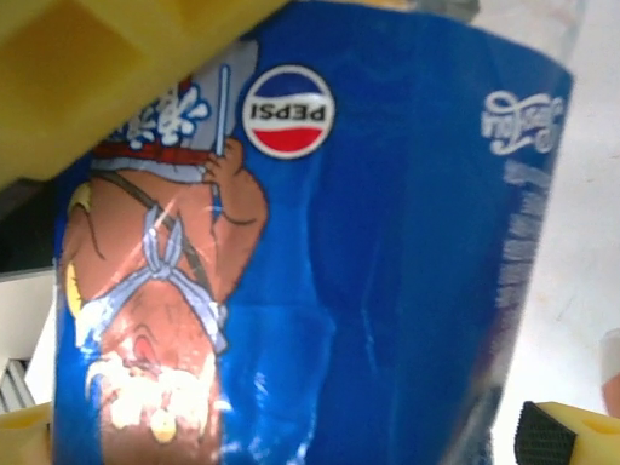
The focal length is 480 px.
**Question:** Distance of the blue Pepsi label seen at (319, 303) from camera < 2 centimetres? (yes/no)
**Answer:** no

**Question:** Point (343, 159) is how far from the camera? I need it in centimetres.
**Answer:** 4.8 centimetres

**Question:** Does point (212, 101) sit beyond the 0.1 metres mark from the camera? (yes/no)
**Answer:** no

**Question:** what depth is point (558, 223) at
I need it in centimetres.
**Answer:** 19.1 centimetres

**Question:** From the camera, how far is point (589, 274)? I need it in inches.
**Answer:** 7.0 inches

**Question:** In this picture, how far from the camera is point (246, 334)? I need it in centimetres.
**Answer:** 4.9 centimetres

